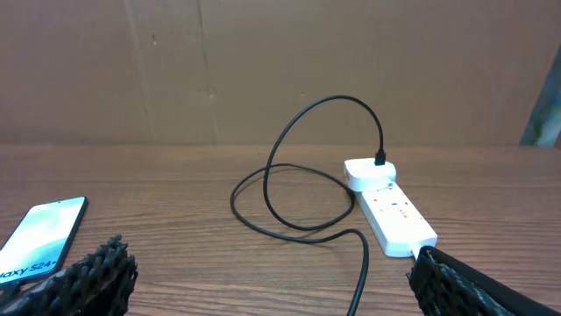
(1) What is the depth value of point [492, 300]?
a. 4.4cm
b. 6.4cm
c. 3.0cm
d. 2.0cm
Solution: b
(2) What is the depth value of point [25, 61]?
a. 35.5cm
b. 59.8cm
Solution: b
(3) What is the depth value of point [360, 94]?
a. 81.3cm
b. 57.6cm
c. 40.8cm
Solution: b
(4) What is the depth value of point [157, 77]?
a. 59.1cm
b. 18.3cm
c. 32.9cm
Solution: a
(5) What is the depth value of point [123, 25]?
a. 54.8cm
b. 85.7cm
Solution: a
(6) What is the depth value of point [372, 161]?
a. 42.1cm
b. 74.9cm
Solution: a
